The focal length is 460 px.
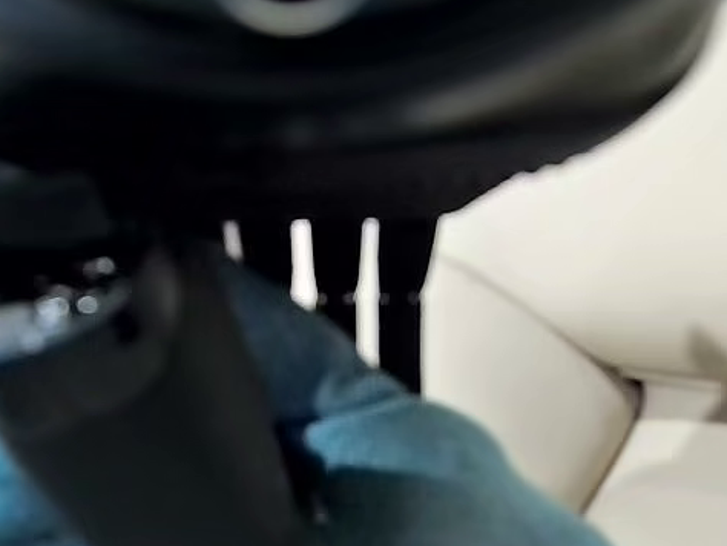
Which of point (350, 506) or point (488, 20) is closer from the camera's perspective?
point (488, 20)

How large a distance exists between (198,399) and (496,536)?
0.064 m

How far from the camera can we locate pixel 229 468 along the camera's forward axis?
0.062 meters

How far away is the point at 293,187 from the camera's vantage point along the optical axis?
0.210ft

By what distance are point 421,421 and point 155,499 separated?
0.051 m

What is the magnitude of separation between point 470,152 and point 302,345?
0.047 m

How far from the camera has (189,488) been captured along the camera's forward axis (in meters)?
0.060

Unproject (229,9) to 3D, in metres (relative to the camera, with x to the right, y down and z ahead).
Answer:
(-0.013, -0.025, 0.045)

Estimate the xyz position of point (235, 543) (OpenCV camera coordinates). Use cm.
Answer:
(-1.9, 4.1, 6.6)

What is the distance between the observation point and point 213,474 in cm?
6.1

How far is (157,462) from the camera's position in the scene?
0.056 m

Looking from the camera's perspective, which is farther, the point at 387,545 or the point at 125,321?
the point at 387,545

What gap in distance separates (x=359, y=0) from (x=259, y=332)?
5.5 cm

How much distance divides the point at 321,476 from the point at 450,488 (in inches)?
0.97

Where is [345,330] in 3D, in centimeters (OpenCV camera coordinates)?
(-0.5, 1.5, 12.0)

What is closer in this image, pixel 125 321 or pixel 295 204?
pixel 125 321

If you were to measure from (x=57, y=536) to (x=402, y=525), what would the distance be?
5.9 centimetres

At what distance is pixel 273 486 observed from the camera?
0.227 feet

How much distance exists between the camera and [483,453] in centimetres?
9.3

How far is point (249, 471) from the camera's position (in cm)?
6.5

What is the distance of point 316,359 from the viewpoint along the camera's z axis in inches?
3.53
